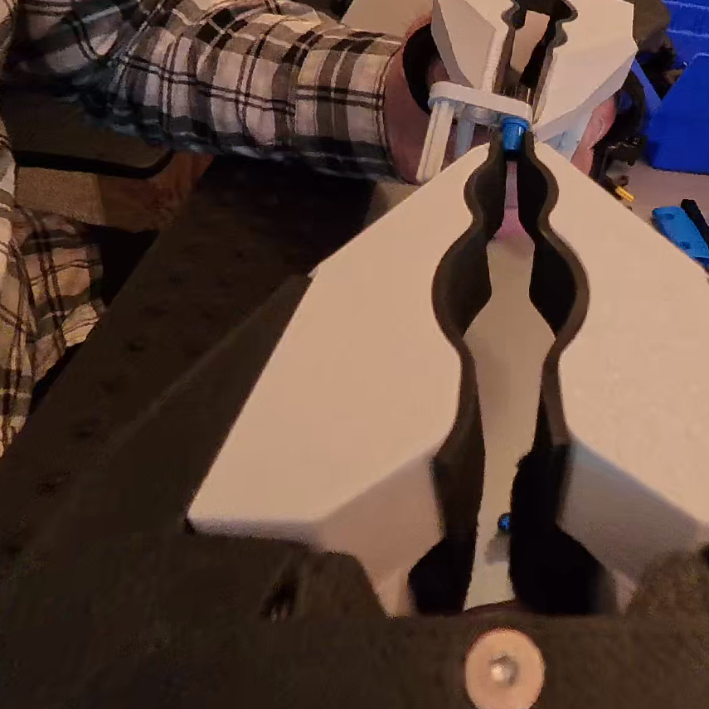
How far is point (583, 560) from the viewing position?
269 millimetres

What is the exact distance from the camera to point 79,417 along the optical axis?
29.4cm

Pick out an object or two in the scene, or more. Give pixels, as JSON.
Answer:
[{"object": "blue pin", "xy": [513, 132]}]

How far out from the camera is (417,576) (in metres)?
0.268

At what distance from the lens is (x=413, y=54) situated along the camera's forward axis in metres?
0.250

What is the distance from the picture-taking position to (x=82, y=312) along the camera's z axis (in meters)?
0.457

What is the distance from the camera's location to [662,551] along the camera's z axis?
6.7cm

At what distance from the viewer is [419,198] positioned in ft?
0.356

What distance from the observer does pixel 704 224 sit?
41.1cm
